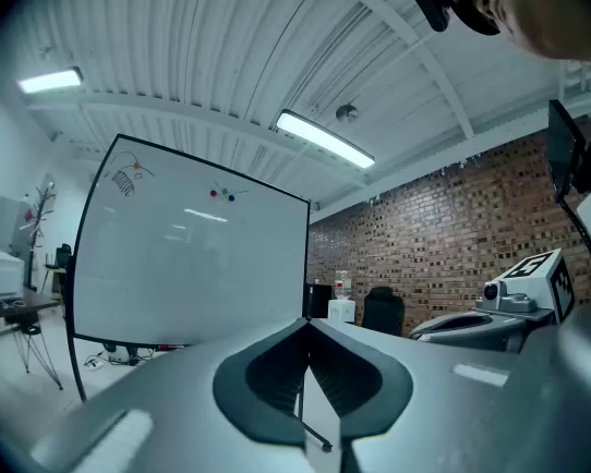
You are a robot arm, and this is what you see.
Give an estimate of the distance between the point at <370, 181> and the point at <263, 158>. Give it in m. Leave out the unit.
1.800
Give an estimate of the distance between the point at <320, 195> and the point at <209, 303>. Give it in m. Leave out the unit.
3.208
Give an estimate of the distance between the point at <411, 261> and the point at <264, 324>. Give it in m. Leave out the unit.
1.843
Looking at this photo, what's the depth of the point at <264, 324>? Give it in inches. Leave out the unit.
32.9
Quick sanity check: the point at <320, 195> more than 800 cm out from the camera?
no
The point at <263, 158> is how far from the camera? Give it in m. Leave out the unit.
2.451
